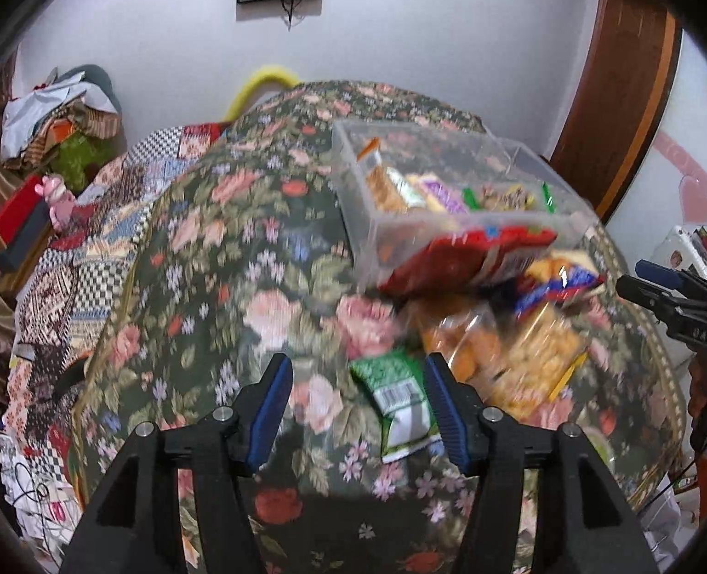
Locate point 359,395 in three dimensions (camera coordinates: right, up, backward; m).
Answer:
(0.003, -0.069, -0.170)

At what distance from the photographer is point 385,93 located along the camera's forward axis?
2.039 feet

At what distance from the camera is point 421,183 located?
27.3cm

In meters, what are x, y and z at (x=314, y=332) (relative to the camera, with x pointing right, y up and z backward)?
(-0.027, -0.032, -0.193)

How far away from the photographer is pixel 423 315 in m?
0.163

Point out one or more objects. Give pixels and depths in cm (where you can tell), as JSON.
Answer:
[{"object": "clear bin", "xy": [451, 192]}, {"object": "green packet", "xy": [402, 397], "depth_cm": 14.5}]

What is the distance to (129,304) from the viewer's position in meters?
0.257

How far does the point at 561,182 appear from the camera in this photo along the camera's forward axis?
0.807ft

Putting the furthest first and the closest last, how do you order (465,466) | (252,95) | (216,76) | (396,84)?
1. (396,84)
2. (252,95)
3. (216,76)
4. (465,466)

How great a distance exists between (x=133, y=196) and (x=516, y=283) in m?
0.970

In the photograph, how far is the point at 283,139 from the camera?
0.419 m

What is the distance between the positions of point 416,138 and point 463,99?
64.78 inches

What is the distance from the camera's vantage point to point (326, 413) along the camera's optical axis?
15.7 cm

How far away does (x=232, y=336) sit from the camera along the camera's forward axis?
0.595ft

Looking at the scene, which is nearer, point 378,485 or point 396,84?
point 378,485

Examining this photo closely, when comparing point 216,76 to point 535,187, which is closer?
point 535,187

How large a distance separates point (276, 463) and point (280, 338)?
8.4 centimetres

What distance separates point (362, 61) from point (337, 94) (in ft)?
3.100
